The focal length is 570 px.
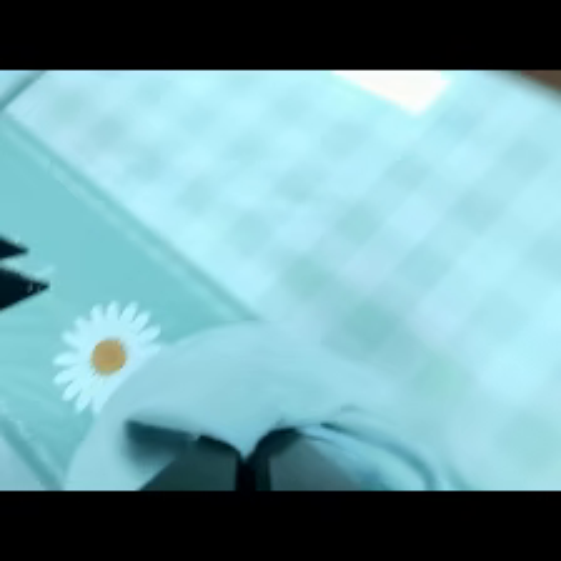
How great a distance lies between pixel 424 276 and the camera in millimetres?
536

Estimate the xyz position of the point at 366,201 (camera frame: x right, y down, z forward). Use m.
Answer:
(0.125, -0.111, 0.580)

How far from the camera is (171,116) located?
68.1 centimetres

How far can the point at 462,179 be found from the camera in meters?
0.56

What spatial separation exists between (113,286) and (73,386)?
0.11 meters

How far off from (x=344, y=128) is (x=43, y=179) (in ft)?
1.18

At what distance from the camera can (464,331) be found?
0.51m

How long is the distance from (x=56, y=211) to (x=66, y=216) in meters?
0.02

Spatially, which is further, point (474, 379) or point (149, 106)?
point (149, 106)

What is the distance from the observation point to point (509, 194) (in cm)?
54.5

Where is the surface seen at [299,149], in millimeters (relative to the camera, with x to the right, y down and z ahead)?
(61, -177, 624)

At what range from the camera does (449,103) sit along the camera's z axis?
594 millimetres

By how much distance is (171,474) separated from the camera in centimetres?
13.8

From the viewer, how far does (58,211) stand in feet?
2.21

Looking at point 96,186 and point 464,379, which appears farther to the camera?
point 96,186

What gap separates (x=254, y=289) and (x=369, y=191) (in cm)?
15.4

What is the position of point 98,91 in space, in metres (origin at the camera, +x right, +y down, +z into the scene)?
(-0.182, -0.277, 0.723)

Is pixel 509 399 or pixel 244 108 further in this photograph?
pixel 244 108

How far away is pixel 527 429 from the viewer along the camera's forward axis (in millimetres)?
466

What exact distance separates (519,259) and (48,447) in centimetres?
48.0

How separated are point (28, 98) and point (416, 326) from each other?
57.2 cm
